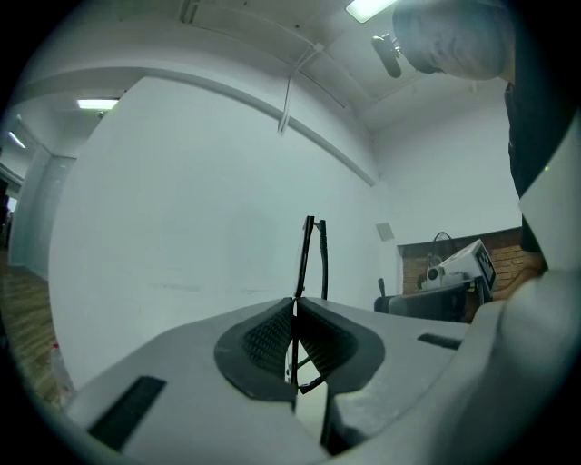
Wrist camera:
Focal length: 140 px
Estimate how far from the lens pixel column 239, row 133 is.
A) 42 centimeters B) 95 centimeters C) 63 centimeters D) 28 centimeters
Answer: C
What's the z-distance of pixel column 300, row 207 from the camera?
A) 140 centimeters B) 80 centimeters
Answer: B
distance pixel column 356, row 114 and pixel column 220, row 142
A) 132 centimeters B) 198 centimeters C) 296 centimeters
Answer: B
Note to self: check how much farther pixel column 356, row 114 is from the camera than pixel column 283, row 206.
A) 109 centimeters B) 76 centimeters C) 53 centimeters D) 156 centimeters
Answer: B
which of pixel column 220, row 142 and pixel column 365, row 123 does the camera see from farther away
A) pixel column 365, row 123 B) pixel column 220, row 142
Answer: A
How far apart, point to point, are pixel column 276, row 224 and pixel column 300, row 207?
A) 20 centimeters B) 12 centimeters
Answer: A
